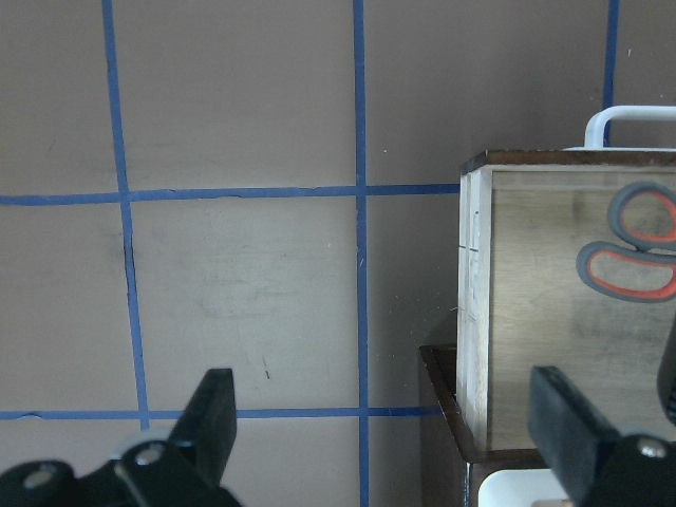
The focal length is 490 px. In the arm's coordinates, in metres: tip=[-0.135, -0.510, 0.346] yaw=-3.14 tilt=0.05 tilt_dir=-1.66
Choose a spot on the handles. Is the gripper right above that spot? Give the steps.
Handles: pixel (635, 248)
Spot straight below the gripper: (364, 239)
Gap right in the image ~ 0.203 m
Gap up in the image ~ 0.006 m
Image right, in the arm's axes = (cos(yaw), sin(yaw)) = (cos(-3.14), sin(-3.14)) = (-1.000, -0.002)
Image up, in the arm's axes = (-sin(yaw), cos(yaw)) = (0.002, -1.000)
Move = gap right * image right + gap up * image up = 0.203 * (-1.000, -0.002) + 0.006 * (0.002, -1.000) = (-0.203, -0.006) m
Goal = tip + move = (-0.135, -0.510) + (-0.203, -0.006) = (-0.338, -0.516) m
Length of the move = sqrt((-0.203)**2 + (-0.006)**2) = 0.203 m
Lined up (within 0.02 m)? 0.203 >= 0.02, so no
